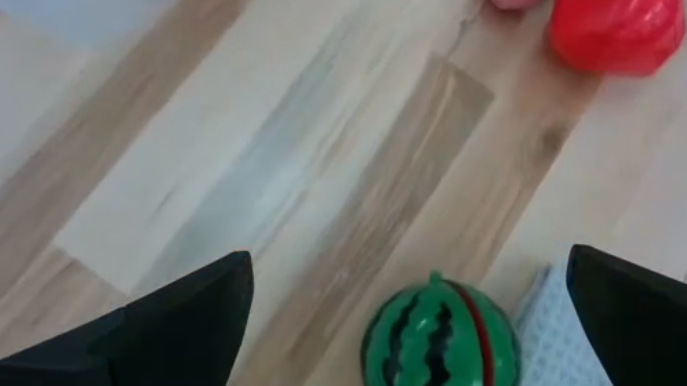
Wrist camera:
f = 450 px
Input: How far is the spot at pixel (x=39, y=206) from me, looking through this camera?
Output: 215 mm
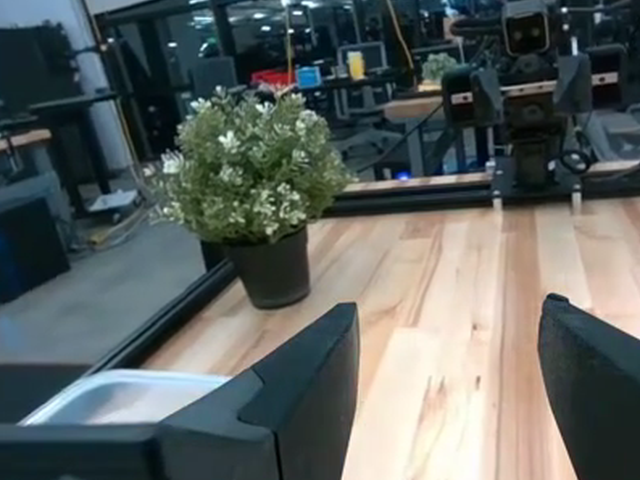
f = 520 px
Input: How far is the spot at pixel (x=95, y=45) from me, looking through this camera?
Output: 4518 mm
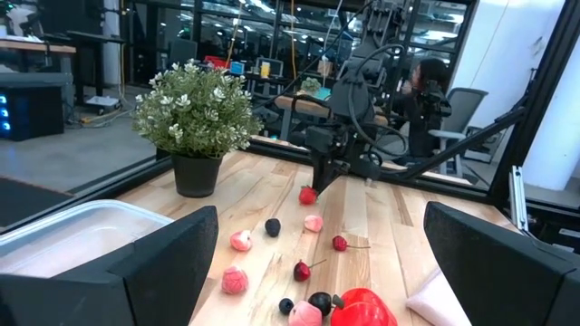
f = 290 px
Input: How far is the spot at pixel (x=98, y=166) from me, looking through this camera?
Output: 2583 mm
